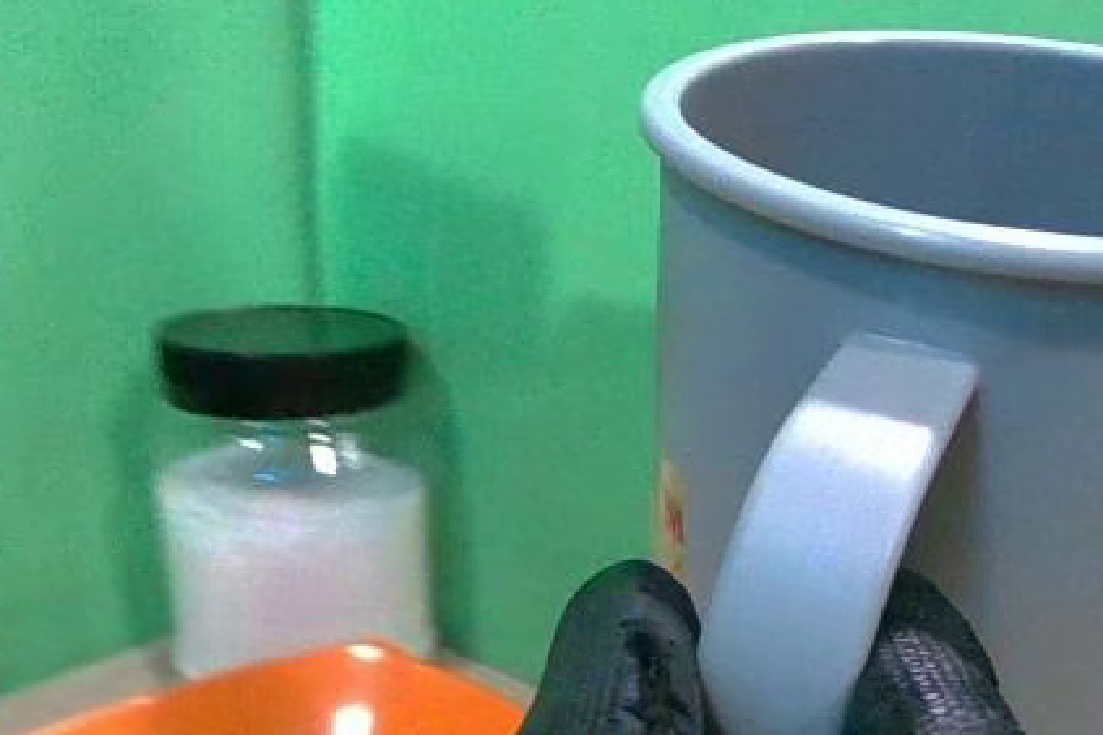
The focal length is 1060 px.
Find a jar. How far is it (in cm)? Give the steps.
Pixel: (290, 525)
Opposite edges: (157, 497), (419, 474)
Size in the image = sqrt((419 - 157)**2 + (497 - 474)**2) = 263 px
Real size ~ 10.2 cm
Distance = focal length * real size / size in the image = 1060 * 10.2 / 263 = 41.1 cm
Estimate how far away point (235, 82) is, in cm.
44.5
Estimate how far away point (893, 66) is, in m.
0.143
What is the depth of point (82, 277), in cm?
41.9
